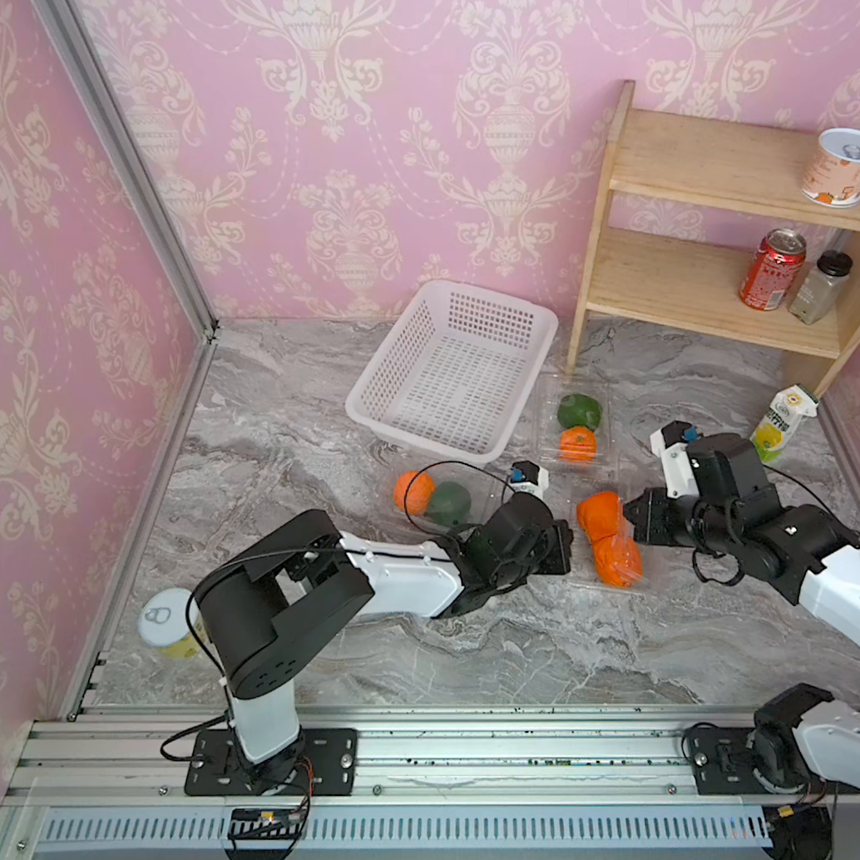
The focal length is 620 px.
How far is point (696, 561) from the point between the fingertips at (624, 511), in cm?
12.8
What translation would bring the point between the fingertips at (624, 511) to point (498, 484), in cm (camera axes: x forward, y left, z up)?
-1.5, 16.7, 3.9
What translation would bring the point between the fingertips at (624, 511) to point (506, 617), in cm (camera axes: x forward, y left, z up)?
5.1, 15.3, -15.9
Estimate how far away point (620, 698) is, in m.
0.803
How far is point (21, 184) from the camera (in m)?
0.768
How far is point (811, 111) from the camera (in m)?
0.928
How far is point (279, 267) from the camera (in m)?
1.165
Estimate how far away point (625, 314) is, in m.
0.960
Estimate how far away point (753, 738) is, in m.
0.679
